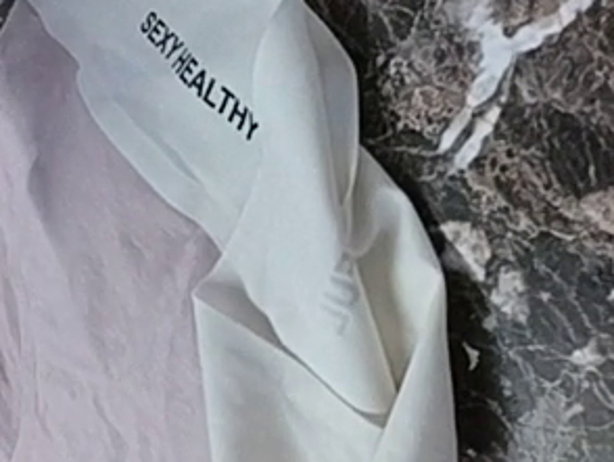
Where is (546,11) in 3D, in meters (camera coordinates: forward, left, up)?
(0.133, -0.047, 0.044)

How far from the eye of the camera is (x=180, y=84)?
0.197 meters

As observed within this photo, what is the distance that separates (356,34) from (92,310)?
13.2cm

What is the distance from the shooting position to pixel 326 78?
0.156 metres

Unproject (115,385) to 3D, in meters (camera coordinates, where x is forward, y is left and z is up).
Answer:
(0.227, 0.064, -0.050)

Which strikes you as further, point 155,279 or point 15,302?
point 15,302

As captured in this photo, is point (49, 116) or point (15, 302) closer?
point (49, 116)

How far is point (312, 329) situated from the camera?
0.506 ft

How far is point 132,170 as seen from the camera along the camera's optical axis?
215 millimetres

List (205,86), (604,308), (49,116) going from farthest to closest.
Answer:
(49,116), (205,86), (604,308)

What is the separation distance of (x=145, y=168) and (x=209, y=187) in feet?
0.079

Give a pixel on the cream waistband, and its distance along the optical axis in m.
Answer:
(314, 337), 0.154 m

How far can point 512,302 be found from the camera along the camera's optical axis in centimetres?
13.9

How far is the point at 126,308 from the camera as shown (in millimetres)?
221

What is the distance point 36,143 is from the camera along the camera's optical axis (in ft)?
0.845

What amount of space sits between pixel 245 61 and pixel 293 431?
9.2 cm

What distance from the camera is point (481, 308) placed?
5.65 inches
